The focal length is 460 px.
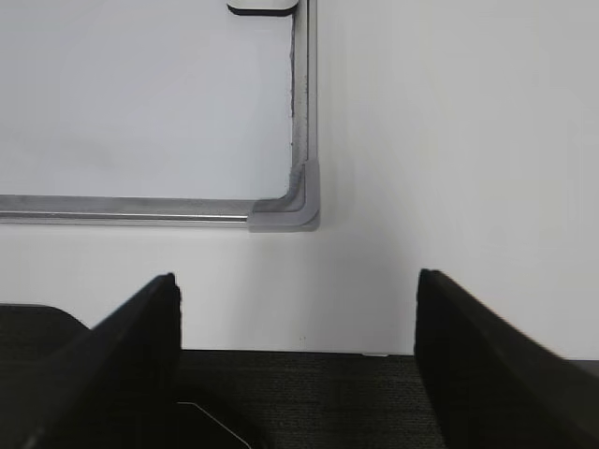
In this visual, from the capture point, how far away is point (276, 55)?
345 millimetres

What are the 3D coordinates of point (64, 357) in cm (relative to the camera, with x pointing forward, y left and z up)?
(8.0, 4.1, -2.6)

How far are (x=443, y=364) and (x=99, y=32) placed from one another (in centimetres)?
35.2

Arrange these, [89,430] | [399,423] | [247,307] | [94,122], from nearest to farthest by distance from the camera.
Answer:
[89,430], [247,307], [94,122], [399,423]

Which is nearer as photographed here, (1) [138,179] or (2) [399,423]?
(1) [138,179]

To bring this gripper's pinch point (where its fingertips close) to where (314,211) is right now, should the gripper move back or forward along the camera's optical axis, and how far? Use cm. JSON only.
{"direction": "forward", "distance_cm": 17.6}

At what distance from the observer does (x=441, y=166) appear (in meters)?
0.325

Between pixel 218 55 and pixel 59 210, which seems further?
pixel 218 55

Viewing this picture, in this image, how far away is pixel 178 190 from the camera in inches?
12.24

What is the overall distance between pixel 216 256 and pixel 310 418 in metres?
0.732

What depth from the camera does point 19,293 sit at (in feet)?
0.967

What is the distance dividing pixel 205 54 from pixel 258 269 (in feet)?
0.549

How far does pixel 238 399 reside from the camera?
0.927 m

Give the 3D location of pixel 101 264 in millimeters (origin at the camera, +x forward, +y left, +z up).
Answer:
(301, 130, -37)

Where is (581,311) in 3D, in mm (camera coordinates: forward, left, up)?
(295, -178, -67)

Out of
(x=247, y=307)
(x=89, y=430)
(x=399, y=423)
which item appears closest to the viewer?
(x=89, y=430)

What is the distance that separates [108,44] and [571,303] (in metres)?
0.371

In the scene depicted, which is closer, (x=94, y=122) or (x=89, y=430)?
(x=89, y=430)

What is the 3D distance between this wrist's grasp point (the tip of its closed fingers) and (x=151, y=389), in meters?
0.041

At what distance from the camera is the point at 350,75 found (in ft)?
1.140

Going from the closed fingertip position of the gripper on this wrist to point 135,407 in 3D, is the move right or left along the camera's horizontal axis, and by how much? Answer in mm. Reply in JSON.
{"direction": "left", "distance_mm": 31}

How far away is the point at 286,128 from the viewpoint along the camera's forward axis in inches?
12.84

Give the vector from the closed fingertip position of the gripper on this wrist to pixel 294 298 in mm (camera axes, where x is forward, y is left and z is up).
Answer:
(174, 4, -33)

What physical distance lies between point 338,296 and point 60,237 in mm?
187

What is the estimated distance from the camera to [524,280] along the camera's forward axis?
30.1cm

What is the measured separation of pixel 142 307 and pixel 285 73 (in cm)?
27.2

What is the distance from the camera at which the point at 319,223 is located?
0.307m
